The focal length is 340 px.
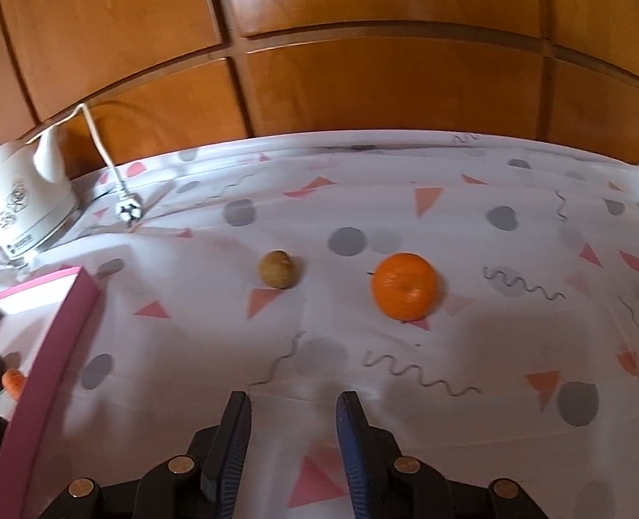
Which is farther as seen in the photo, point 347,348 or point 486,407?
point 347,348

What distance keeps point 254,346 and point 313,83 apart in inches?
12.67

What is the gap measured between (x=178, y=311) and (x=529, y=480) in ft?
0.80

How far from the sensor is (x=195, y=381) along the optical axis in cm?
17.9

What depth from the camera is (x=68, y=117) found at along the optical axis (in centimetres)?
39.7

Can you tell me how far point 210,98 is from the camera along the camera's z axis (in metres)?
0.39

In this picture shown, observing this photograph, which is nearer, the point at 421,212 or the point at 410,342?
the point at 410,342

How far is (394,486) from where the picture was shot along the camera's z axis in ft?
0.22

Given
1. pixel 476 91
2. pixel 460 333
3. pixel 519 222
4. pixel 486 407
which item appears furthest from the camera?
pixel 476 91

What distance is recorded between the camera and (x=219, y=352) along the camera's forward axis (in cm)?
19.6

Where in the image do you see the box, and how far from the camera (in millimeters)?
[43,366], 166 millimeters

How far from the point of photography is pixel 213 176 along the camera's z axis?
396 mm

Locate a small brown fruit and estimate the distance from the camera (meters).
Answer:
[278, 269], 0.228 meters

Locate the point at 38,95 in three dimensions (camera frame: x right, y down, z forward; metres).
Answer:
(-0.452, -0.303, 0.369)

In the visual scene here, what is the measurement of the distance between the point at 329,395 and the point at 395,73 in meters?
0.36

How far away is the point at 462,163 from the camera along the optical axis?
13.71 inches

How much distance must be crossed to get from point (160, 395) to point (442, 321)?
0.588ft

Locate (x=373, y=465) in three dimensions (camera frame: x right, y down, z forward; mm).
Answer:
(14, 50, 72)

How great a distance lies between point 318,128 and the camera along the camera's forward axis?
1.343 feet
